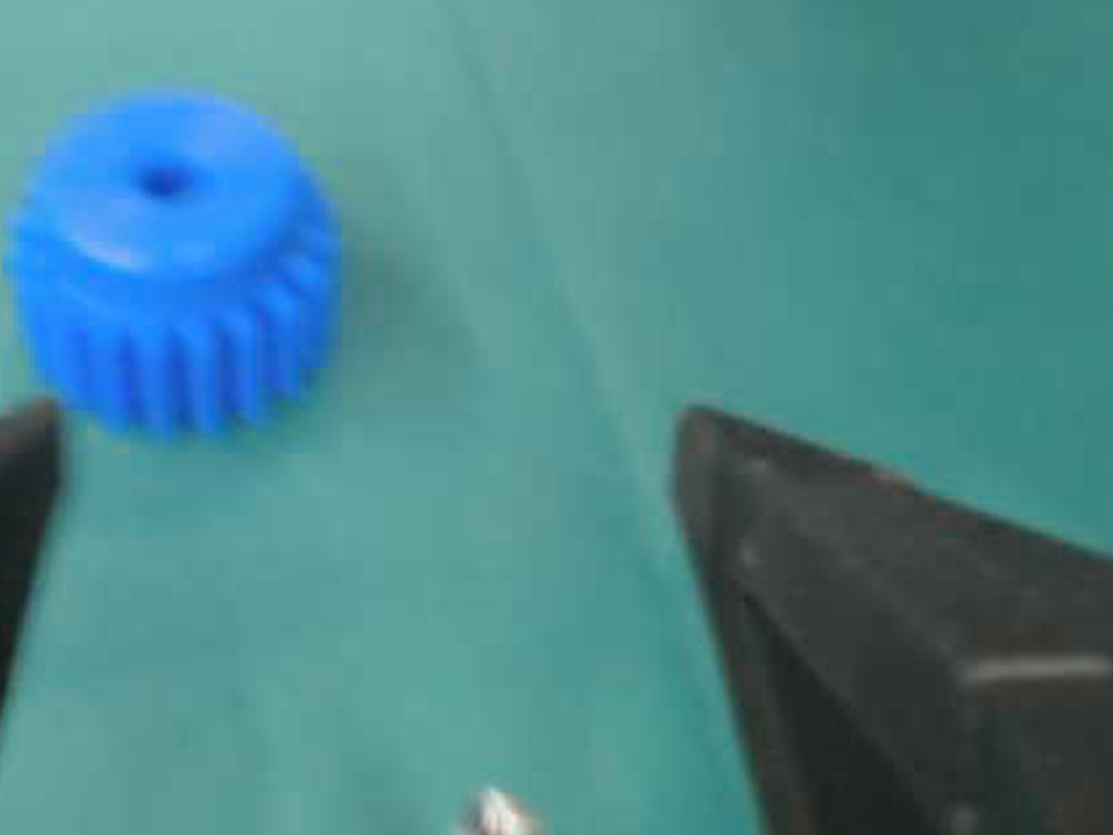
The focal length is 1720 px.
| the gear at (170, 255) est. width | 6.6 cm. |
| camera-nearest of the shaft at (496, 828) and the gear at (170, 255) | The shaft. |
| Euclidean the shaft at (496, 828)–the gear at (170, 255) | 12.3 cm. |
